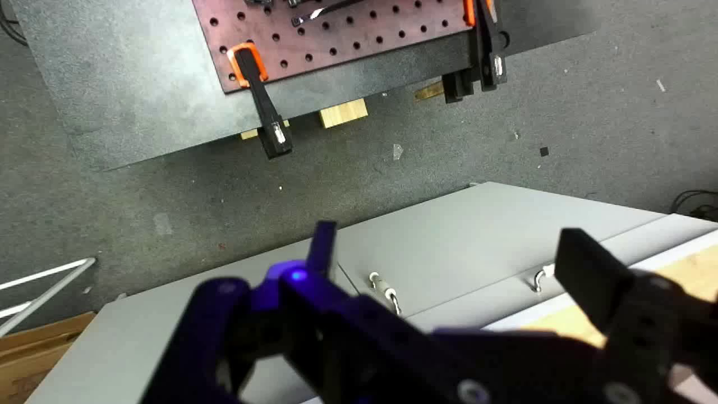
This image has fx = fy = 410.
### Estimate the camera's range to pixel (x=518, y=36).
24 in

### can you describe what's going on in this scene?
it looks like a workshop seen from a robot's wrist, with the dark gripper in the foreground. a metal table at the top has a board full of holes clamped to it, and pale grey cabinets with handles sit below. the floor between them is grey with a few bits of debris.

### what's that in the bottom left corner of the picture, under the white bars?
it looks like a brown cardboard box, only partly in view.

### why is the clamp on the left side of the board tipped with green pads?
it's not green, it's orange

### Going by depth from the camera, is the pegboard at (x=336, y=50) the nearer one relative to pixel (x=542, y=60)? Answer yes or no.
yes

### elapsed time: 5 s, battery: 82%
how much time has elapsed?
5 seconds have elapsed.

### What's the spatial distance between the pegboard at (x=336, y=50) and pixel (x=439, y=350)?
20 in

